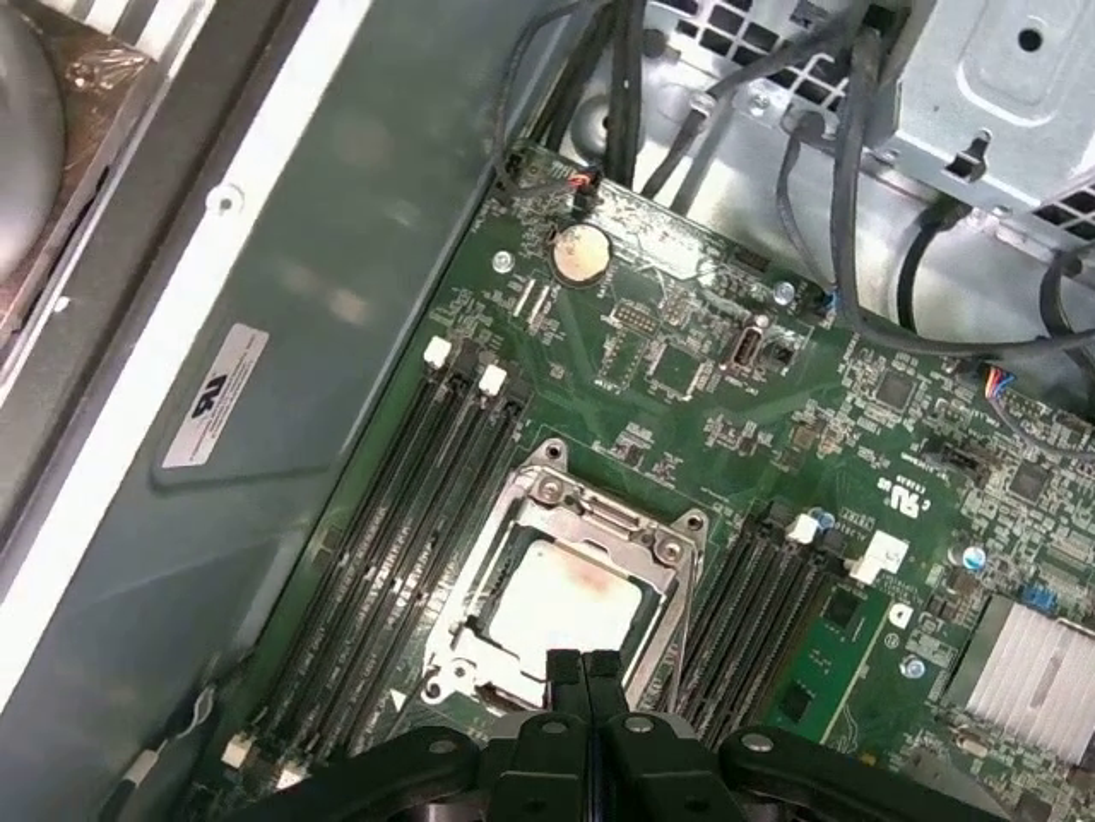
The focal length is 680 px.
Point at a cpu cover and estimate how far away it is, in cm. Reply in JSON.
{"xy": [551, 497], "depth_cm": 23.3}
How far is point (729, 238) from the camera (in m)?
0.24
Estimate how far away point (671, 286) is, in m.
0.24
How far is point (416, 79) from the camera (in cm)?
14.5
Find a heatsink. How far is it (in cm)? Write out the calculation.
Location: (1035, 658)
Edge pixels: (1009, 735), (1064, 620)
Span in pixels = √((1064 − 1009)² + (735 − 620)²) = 127 px
True span ≈ 4.3 cm
Distance = focal length × true span ÷ span in pixels = 680 × 4.3 ÷ 127 = 23.0 cm
